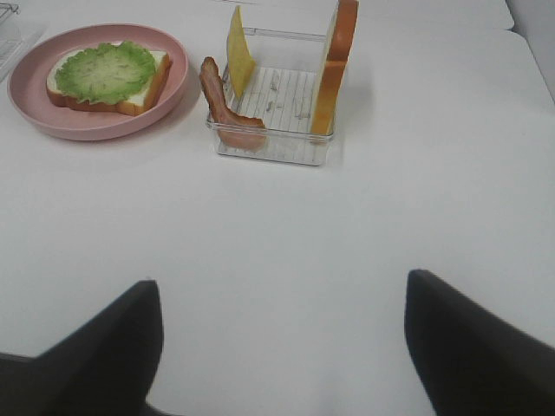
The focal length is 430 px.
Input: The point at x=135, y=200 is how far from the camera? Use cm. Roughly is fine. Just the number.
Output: 43
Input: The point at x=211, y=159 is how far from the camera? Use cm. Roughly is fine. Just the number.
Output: 47
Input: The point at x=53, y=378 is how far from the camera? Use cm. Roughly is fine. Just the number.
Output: 7
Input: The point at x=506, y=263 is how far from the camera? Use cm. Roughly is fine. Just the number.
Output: 40
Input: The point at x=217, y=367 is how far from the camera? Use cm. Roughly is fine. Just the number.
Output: 33
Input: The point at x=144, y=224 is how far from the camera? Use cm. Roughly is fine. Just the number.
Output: 41
